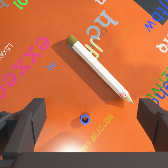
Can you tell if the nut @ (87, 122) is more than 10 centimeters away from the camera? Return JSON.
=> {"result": true}
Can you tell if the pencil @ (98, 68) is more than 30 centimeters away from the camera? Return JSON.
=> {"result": false}
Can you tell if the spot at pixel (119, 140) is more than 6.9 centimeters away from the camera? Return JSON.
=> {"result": true}
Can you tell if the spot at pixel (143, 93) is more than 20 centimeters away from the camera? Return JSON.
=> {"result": false}
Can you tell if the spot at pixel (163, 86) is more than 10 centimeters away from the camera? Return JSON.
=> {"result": true}
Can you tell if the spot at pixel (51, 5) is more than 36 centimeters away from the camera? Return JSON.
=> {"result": false}
